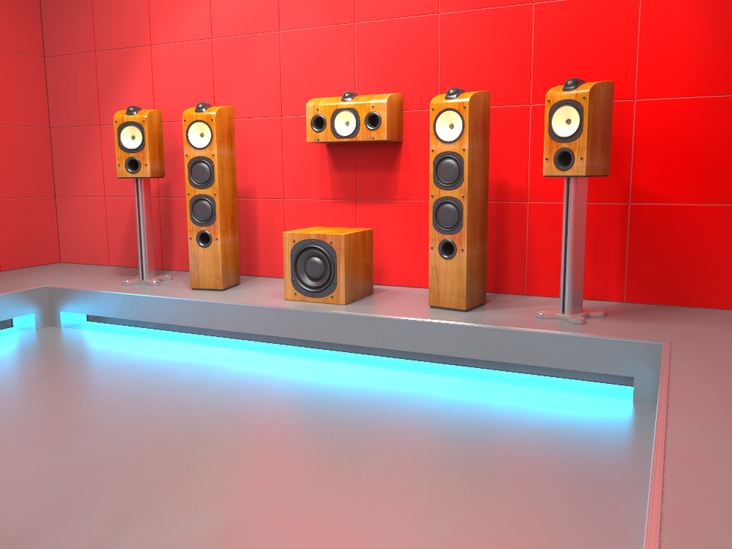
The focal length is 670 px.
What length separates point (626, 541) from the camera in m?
1.67

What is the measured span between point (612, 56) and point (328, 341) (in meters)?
1.96

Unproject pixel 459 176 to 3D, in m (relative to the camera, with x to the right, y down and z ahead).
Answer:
(0.44, -0.46, 3.12)

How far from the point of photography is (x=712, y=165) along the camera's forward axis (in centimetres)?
314

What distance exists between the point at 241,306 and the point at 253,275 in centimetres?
92

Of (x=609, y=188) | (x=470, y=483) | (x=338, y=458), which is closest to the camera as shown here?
(x=470, y=483)

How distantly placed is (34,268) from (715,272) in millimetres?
4346

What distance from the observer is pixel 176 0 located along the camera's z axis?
4.28m

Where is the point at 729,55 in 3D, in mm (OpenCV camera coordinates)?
(1655, -998, 3050)

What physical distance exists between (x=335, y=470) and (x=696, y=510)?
1072mm

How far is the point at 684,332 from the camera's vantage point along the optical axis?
277 cm

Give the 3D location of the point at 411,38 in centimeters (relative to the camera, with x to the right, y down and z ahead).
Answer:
(25, -130, 366)

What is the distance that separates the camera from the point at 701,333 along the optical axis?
2747 mm

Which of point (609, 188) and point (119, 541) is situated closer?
point (119, 541)

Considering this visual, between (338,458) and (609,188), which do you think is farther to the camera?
(609,188)

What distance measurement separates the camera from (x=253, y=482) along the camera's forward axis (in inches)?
79.0

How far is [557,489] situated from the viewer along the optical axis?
1948mm

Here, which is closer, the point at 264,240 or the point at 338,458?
the point at 338,458

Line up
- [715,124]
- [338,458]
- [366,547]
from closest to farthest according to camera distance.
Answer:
1. [366,547]
2. [338,458]
3. [715,124]

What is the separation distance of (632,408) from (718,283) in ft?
3.29

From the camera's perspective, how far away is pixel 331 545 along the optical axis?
167 cm

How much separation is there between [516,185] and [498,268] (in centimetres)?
46

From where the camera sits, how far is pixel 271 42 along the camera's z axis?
13.2 ft
